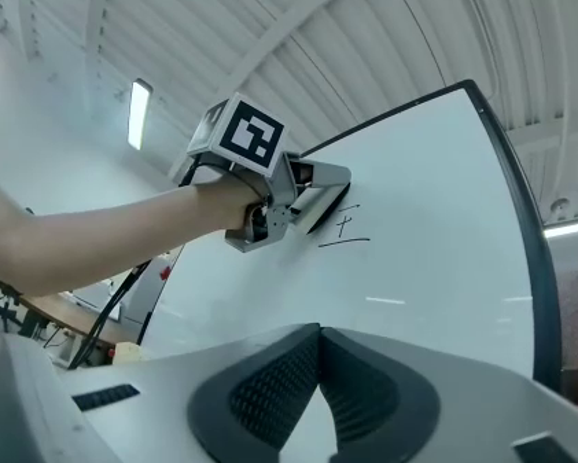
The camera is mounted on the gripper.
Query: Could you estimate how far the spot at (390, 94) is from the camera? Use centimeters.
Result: 120.4 cm from the camera.
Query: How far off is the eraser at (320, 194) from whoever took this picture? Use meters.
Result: About 0.298 m from the camera.
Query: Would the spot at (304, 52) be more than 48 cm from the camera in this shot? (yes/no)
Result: Yes.
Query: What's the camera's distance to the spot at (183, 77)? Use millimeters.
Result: Its depth is about 1630 mm.
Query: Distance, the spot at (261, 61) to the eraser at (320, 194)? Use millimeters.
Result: Roughly 1595 mm.
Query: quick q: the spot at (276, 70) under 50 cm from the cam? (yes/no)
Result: No.
